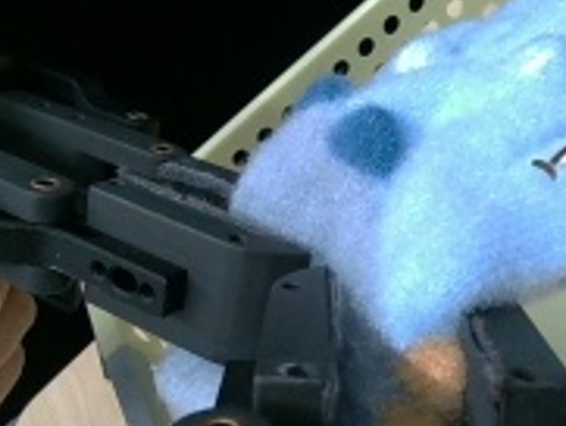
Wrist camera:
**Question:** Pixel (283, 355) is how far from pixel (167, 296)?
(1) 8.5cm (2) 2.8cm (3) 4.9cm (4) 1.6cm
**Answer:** (3)

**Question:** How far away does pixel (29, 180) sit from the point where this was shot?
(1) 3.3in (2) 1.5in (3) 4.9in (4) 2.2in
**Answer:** (3)

